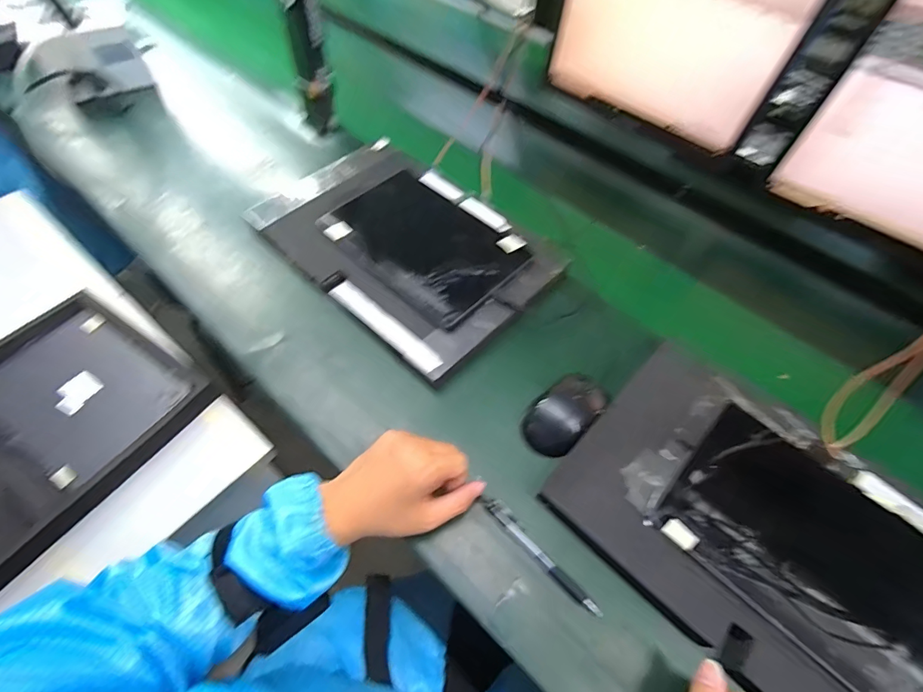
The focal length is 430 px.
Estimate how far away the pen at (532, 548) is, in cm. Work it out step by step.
Opposite edges: (483, 495), (601, 617)
Actual size across the view ≈ 16.0 cm
Size in pixels = √((601 − 483)² + (617 − 495)²) = 170 px
Depth = focal length × actual size ÷ size in pixels = 430 × 16.0 ÷ 170 = 40.5 cm
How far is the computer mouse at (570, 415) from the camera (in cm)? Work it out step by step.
Opposite edges: (591, 378), (531, 449)
Actual size across the view ≈ 10.2 cm
Size in pixels = √((591 − 531)² + (449 − 378)²) = 93 px
Depth = focal length × actual size ÷ size in pixels = 430 × 10.2 ÷ 93 = 47.2 cm
